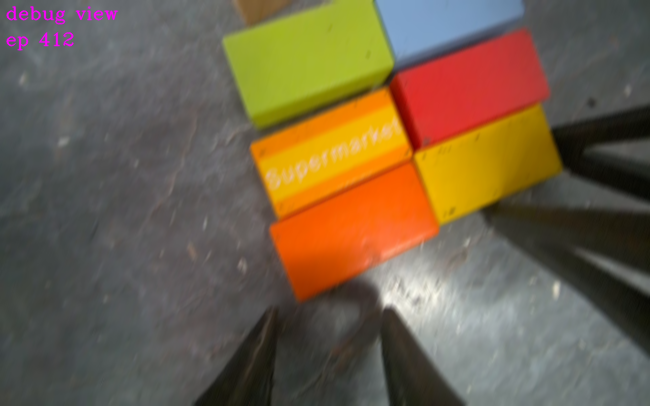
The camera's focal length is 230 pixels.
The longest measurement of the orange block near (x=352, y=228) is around 6.0 cm.
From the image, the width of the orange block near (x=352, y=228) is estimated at 2.9 cm.
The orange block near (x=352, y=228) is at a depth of 8.7 cm.
